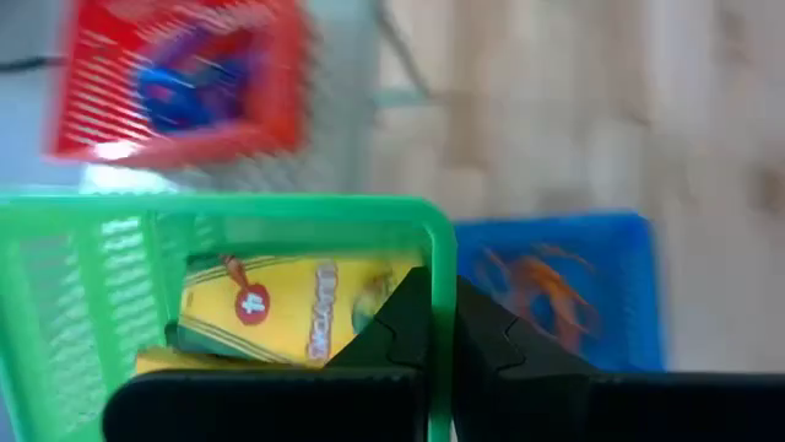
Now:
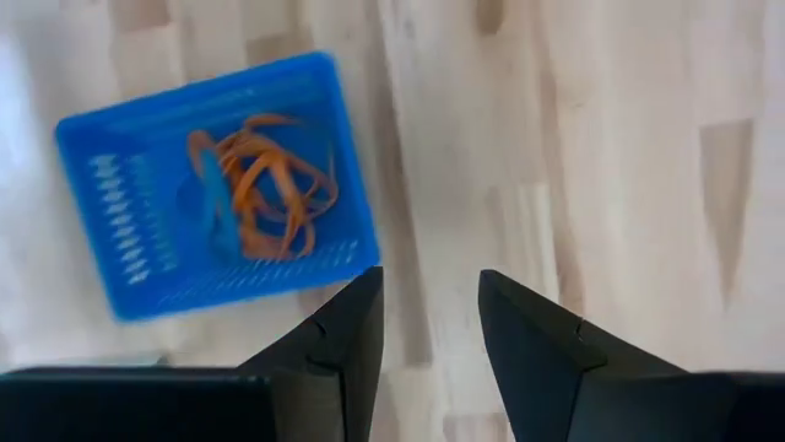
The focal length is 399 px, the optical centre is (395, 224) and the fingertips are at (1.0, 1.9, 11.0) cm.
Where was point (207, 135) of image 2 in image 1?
[496, 255]
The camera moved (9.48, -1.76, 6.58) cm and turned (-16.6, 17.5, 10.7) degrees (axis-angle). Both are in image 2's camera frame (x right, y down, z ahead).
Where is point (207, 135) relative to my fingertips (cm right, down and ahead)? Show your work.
Same point in image 1: (496, 255)
Lens distortion: small
With the camera's turn undone = (496, 255) rotated by (16.6, -17.5, -10.7) degrees = (366, 131)
Disparity in x = 366 - 207 = 159 px
Pixels from centre = 366 - 395 = -29 px
Depth = (focal length * move right - pixels from centre * move ahead) / disparity = (399 * 9.48 - (-29) * 6.58) / 159 = (3782.52 - (-190.82)) / 159 = 3973.34 / 159 = 25.0 cm
Right of the camera = (x - centre x) * depth / focal length = (207 - 395) * 25.0 / 399 = -11.8 cm
Down from the camera = (y - centre y) * depth / focal length = (135 - 224) * 25.0 / 399 = -5.6 cm
Offset = (right, down, depth) - fingertips = (-11.8, -5.6, 25.0) - (1.0, 1.9, 11.0) = (-12.8, -7.5, 14.0) cm
Between the fingers? no
